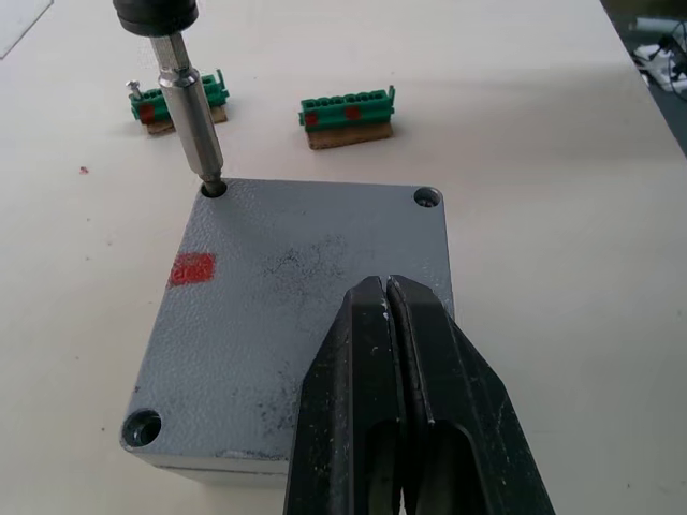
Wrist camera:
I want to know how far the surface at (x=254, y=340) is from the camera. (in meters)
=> around 0.089 meters
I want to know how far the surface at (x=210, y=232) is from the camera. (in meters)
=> around 0.106 meters
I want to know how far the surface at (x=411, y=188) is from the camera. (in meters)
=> around 0.114 meters
